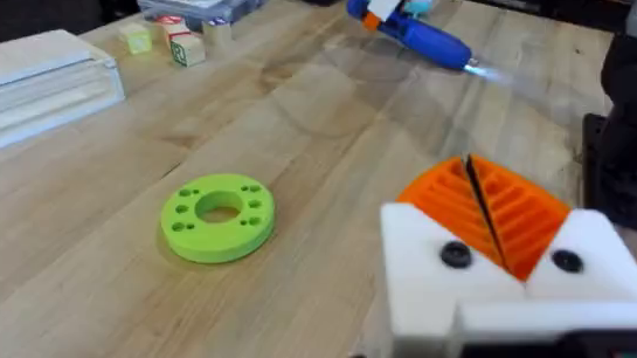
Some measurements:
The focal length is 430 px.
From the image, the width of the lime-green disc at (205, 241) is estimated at 87 mm.
